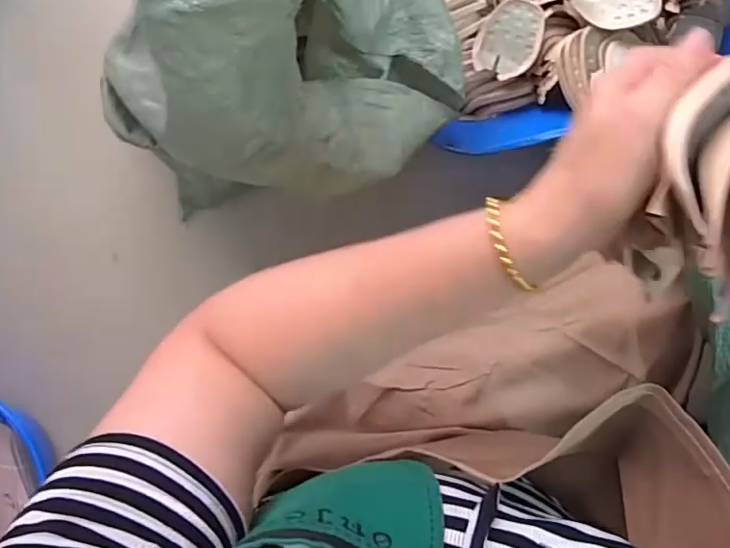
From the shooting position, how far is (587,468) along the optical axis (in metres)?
0.378

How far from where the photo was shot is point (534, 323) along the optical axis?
0.452 metres

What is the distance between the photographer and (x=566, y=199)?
0.233 m

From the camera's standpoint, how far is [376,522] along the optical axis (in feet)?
0.716

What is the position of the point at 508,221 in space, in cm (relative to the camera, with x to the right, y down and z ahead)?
(6.2, -2.2, 24.8)

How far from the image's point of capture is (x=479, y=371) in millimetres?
456

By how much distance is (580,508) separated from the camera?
0.388 metres

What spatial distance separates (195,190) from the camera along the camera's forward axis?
82.6 cm

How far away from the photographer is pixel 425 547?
21.4 centimetres

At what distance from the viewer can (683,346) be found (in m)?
0.450
